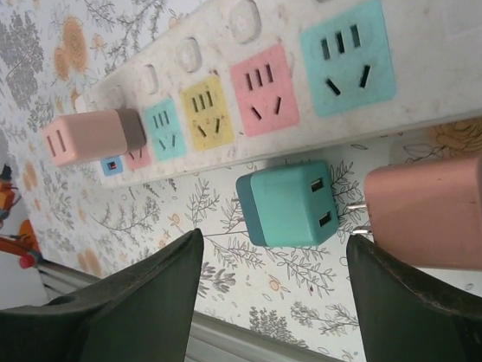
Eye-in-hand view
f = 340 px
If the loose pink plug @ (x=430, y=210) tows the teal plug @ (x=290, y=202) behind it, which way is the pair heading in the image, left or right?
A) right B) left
A)

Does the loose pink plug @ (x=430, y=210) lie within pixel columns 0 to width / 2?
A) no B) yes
A)

